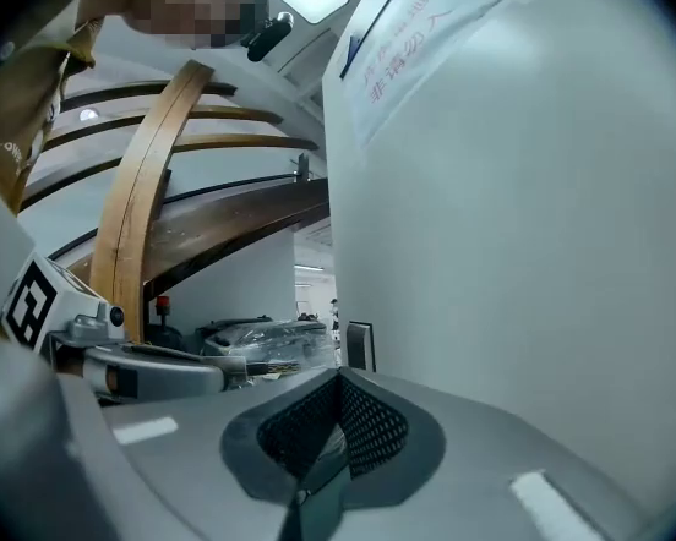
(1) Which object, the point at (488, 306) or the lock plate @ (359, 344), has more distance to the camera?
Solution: lock plate @ (359, 344)
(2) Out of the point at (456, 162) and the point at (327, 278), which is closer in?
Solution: point at (456, 162)
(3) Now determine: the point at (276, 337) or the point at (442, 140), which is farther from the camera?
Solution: point at (276, 337)
